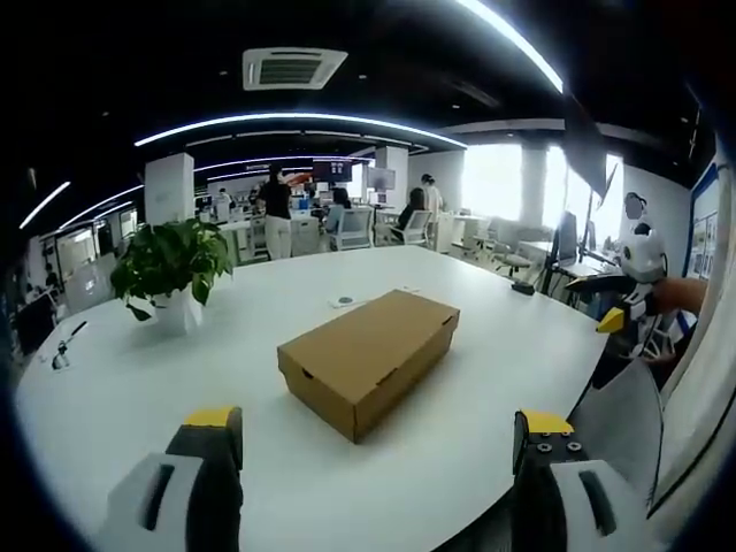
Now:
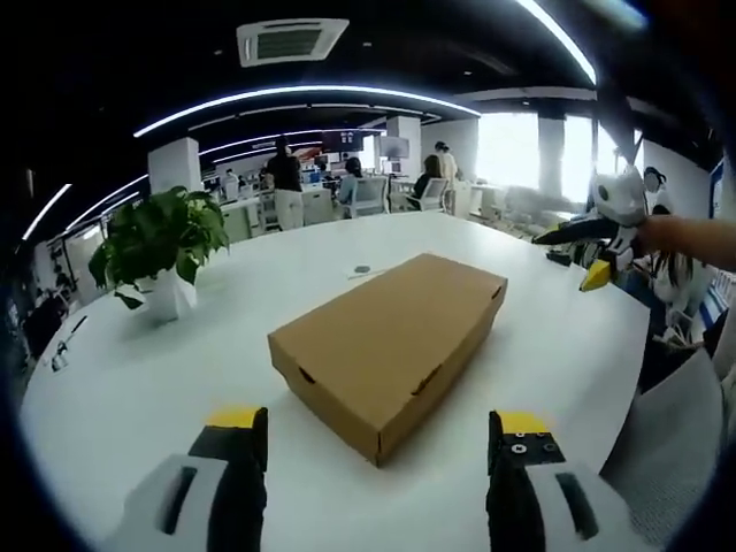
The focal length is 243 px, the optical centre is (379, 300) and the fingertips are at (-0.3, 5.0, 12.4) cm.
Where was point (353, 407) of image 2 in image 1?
[337, 390]
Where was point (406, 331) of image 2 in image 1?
[375, 347]
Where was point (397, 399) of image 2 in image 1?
[366, 387]
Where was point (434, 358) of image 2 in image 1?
[393, 364]
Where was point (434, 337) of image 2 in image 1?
[394, 351]
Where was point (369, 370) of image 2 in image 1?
[349, 370]
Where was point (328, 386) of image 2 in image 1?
[321, 379]
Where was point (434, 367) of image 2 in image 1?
[391, 369]
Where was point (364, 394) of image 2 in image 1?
[345, 383]
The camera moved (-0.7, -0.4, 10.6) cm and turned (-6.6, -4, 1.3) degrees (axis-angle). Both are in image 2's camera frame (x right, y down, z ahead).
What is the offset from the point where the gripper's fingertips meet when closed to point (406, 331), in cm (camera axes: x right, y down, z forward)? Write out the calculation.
In image 1: (375, 347)
Lens distortion: small
Corrected for the turn = (375, 347) rotated by (6.6, 4, -1.3) degrees = (393, 318)
Parallax in x = 393 − 406 = -13 px
Pixels from centre = 393 − 379 = 14 px
Depth = (focal length × move right − pixels from centre × move ahead) ÷ parallax = (243 × (-0.7) − 14 × 10.6) ÷ (-13) = (-170.1 − 148.4) ÷ (-13) = -318.5 ÷ (-13) = 24.5 cm
Right of the camera = (x − centre x) × depth ÷ focal length = (406 − 379) × 24.5 ÷ 243 = 2.7 cm
Down from the camera = (y − centre y) × depth ÷ focal length = (331 − 300) × 24.5 ÷ 243 = 3.1 cm
Offset = (right, down, depth) − fingertips = (2.7, 3.1, 24.5) − (-0.3, 5.0, 12.4) = (3.0, -1.9, 12.1) cm
If I closed now, would that point be between the fingertips? no
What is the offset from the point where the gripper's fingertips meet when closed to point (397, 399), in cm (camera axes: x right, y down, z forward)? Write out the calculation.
In image 1: (366, 387)
Lens distortion: small
Corrected for the turn = (366, 387) rotated by (6.6, 4, -1.3) degrees = (385, 357)
Parallax in y = 357 − 399 = -42 px
Pixels from centre = 357 − 300 = 57 px
Depth = (focal length × move down − pixels from centre × move ahead) ÷ parallax = (243 × (-0.4) − 57 × 10.6) ÷ (-42) = (-97.2 − 604.2) ÷ (-42) = -701.4 ÷ (-42) = 16.7 cm
Right of the camera ≈ 1.3 cm
Down from the camera ≈ 7.3 cm
Offset = (right, down, depth) − fingertips = (1.3, 7.3, 16.7) − (-0.3, 5.0, 12.4) = (1.6, 2.3, 4.3) cm
If I closed now, would that point be between the fingertips? no
